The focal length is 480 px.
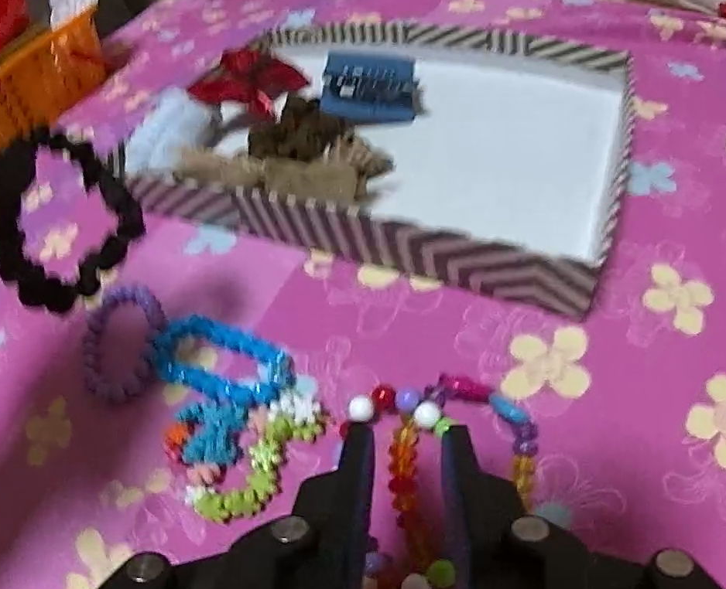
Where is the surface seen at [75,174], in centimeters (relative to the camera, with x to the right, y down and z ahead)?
(-27.6, -11.7, 38.3)

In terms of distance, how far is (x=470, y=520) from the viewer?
80 millimetres

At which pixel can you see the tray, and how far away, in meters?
[461,253], 0.190 meters

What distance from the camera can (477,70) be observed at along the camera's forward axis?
33.9 cm

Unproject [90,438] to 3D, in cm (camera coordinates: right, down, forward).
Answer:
(-13.6, 6.9, 19.8)

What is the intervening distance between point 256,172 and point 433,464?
182 millimetres

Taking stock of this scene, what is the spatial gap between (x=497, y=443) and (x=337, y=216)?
0.384 ft

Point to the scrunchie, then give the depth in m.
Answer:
[66,222], 0.332 m

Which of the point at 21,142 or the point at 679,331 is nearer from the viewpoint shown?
the point at 21,142

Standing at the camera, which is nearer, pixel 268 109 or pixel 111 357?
pixel 111 357

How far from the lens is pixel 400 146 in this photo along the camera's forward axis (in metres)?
0.290

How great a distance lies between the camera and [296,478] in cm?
17.0

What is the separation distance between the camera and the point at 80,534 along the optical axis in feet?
0.546

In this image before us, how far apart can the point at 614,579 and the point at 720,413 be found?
13.3 cm

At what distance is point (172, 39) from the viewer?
0.596 m

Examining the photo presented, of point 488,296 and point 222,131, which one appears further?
point 222,131

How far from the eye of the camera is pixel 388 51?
368 mm

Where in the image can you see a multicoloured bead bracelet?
(403, 469)

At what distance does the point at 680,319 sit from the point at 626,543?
0.104m

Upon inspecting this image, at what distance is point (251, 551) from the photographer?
0.069 meters
